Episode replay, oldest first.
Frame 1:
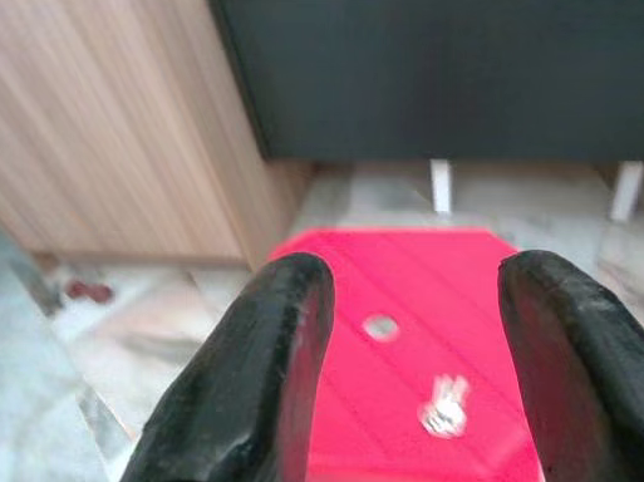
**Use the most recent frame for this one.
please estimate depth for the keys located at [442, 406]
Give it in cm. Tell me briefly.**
About 38.8 centimeters.

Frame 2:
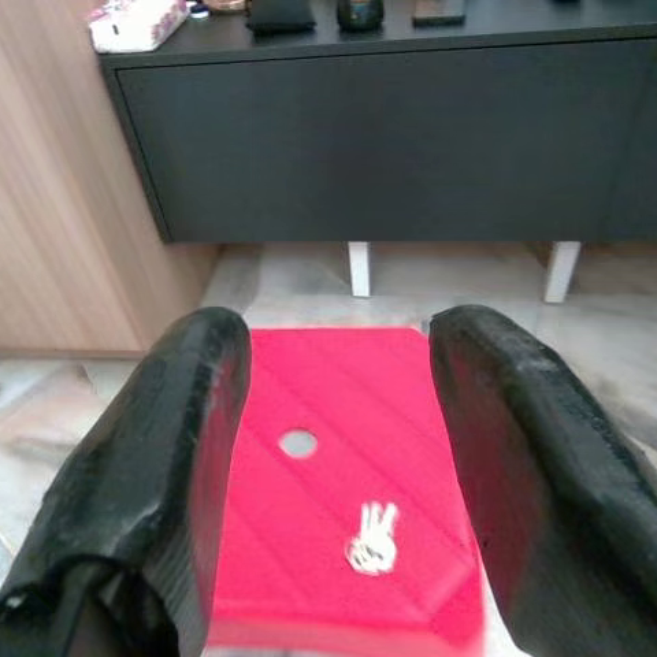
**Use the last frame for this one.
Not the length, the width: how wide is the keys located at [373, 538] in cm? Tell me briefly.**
Something like 2.7 centimeters.

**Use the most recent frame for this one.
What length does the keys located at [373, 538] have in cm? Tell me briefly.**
5.0 centimeters, roughly.

